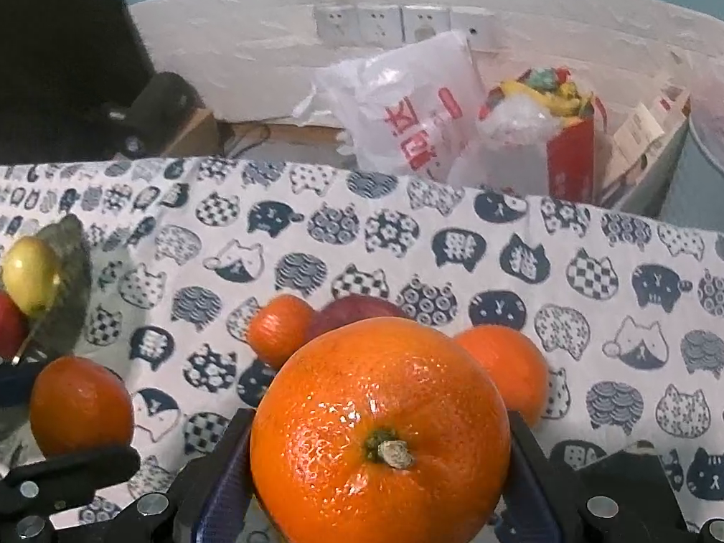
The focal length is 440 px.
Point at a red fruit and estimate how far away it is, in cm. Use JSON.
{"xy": [349, 308], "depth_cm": 24.2}
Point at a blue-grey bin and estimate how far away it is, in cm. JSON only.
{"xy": [708, 199], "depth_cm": 50.2}
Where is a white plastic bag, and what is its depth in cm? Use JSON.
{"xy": [409, 105], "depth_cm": 66.0}
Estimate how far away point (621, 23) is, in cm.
52.2
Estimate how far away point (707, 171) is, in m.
0.48
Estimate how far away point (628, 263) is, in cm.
27.7
